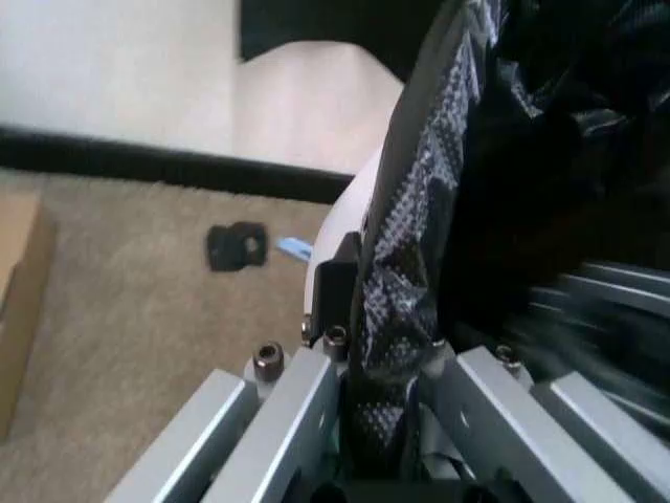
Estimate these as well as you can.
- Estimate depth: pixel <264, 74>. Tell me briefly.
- Pixel <264, 74> has a depth from the camera of 435 millimeters.
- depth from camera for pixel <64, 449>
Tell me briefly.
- Looking through the camera, pixel <64, 449> is about 327 millimeters away.
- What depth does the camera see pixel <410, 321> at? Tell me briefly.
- Looking through the camera, pixel <410, 321> is about 85 millimeters away.
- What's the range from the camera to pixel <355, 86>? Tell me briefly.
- The camera depth at pixel <355, 86> is 474 millimeters.
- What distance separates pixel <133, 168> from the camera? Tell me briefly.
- Pixel <133, 168> lies at roughly 468 millimeters from the camera.
